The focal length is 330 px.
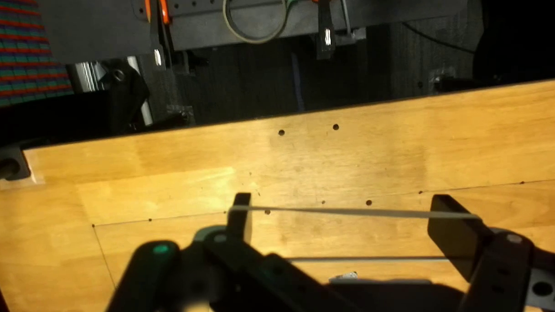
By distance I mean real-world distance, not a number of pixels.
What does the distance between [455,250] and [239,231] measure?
8.8 cm

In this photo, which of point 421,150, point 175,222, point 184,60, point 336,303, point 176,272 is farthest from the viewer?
point 184,60

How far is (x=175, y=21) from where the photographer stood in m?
0.56

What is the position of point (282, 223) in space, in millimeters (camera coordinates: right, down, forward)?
(7, 109, 543)

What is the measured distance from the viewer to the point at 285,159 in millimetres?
506

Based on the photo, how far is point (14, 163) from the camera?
544mm

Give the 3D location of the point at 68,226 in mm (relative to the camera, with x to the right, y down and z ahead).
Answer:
(-362, 122, 580)

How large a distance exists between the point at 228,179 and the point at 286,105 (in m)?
1.02

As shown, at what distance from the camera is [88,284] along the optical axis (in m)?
0.62

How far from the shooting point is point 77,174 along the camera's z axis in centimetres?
54.7

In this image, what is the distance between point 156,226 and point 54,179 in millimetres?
182

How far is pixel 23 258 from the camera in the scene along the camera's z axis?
0.61 metres

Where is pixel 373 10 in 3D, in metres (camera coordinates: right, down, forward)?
(0.145, -0.221, 0.509)

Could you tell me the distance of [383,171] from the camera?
498 millimetres

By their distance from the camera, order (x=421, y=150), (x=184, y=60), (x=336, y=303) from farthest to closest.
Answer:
(x=184, y=60) → (x=421, y=150) → (x=336, y=303)

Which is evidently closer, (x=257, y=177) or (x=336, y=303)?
(x=336, y=303)

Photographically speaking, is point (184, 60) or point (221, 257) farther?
point (184, 60)

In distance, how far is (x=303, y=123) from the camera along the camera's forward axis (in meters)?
0.49

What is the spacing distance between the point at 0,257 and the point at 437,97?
79.1cm

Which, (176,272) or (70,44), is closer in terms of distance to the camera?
(176,272)

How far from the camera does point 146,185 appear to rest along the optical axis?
21.34 inches

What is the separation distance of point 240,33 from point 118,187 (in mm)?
322

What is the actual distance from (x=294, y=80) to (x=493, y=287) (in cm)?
142.8
